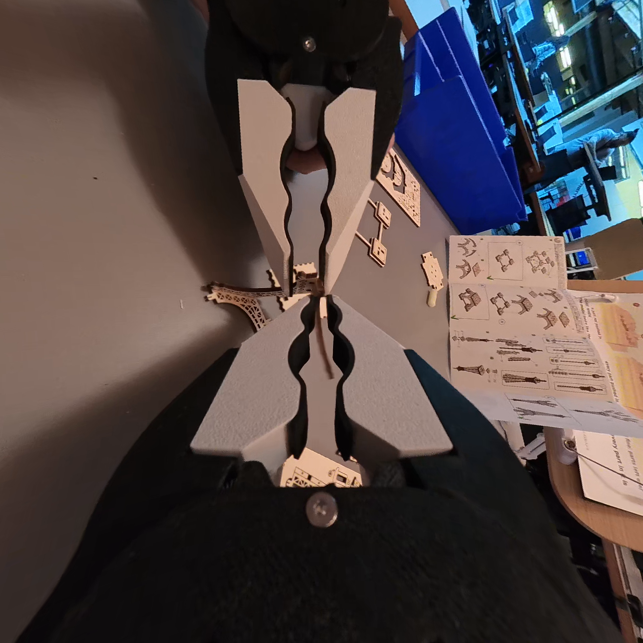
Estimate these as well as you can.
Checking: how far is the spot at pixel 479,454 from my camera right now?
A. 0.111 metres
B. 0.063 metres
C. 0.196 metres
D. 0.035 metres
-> B
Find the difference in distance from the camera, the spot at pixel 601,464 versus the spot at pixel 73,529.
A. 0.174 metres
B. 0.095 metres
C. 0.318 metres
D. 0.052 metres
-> A
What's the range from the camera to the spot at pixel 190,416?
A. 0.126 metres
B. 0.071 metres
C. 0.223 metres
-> B
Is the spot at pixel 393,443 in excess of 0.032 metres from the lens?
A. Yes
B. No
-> A
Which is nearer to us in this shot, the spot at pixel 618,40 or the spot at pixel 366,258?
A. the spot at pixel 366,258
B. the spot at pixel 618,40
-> A
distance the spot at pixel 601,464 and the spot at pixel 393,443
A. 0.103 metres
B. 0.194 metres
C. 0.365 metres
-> C
